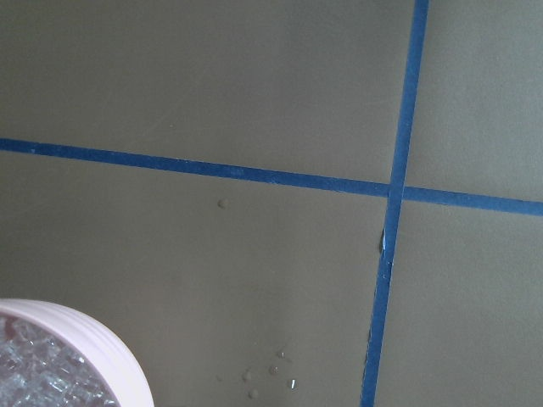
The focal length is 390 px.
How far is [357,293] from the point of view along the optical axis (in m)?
0.298

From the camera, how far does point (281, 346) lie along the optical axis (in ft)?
0.996

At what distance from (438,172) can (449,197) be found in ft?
0.066

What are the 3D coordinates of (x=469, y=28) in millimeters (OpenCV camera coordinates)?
(145, -128, 289)

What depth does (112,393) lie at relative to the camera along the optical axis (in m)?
0.214

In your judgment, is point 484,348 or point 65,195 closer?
point 484,348

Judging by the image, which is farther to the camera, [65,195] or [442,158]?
[65,195]

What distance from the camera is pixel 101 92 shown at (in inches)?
12.29

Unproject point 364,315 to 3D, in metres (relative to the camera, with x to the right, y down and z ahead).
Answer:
(0.070, 0.086, 0.298)

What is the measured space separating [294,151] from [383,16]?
0.395ft

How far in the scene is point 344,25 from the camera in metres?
0.296

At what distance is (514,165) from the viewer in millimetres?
288

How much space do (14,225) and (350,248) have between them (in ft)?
0.890

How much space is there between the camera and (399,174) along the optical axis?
294 millimetres

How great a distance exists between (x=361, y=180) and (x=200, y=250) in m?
0.136

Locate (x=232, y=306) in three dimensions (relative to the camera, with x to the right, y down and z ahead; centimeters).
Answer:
(-3.2, 8.1, 30.6)

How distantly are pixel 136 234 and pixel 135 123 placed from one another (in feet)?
0.289

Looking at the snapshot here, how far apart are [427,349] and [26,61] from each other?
388mm

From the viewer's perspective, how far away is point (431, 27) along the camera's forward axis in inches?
11.45

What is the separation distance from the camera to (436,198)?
0.293 meters
